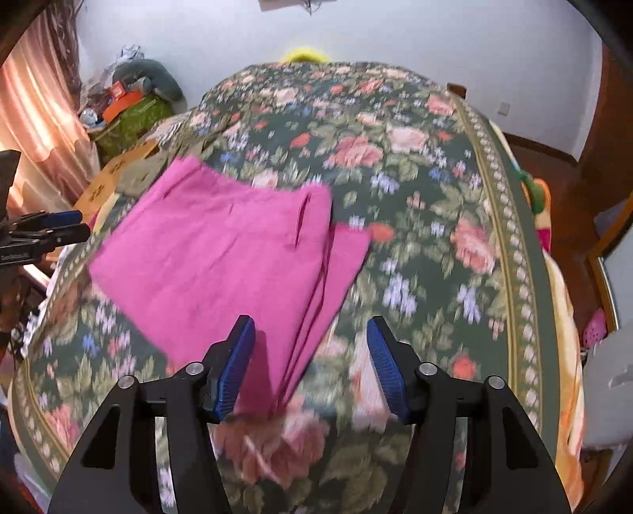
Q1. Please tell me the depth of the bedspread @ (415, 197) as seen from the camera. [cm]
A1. 21.4 cm

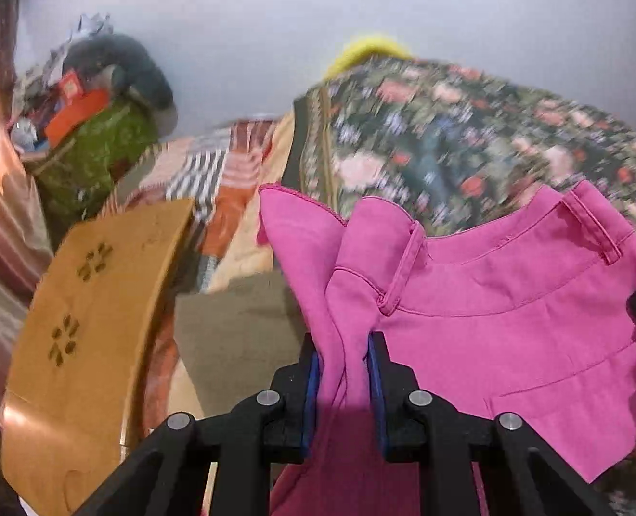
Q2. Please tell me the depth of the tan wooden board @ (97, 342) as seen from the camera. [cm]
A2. 26.0 cm

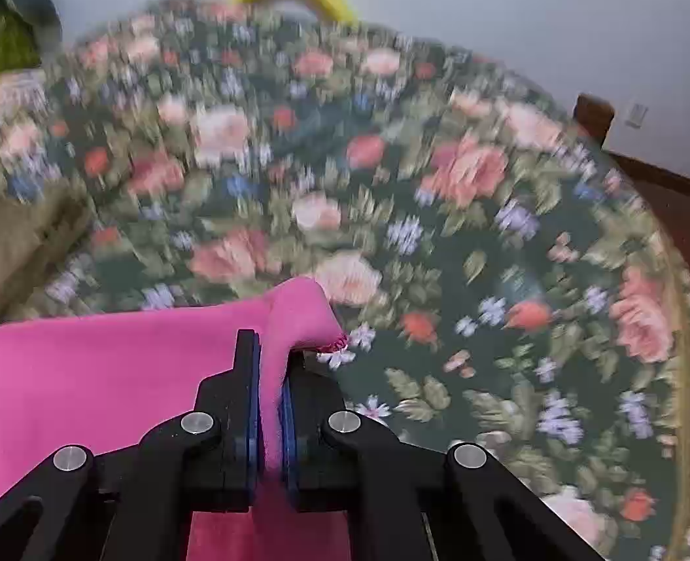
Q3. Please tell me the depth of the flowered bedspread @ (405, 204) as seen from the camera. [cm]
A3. 28.0 cm

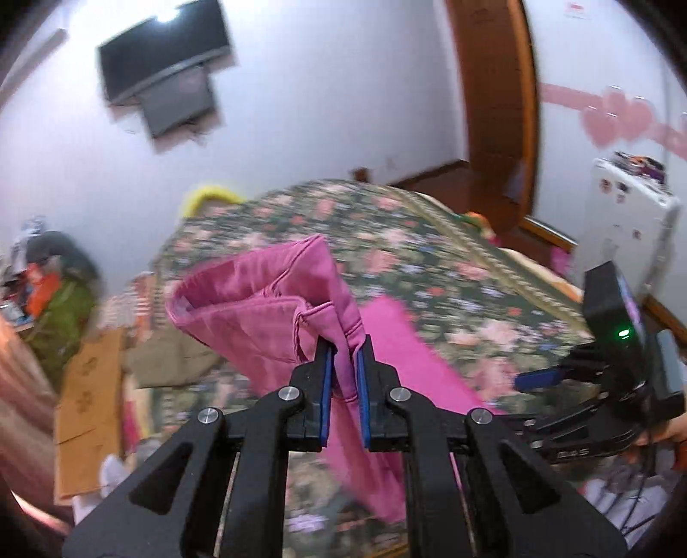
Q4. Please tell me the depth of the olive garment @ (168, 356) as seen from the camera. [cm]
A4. 43.0 cm

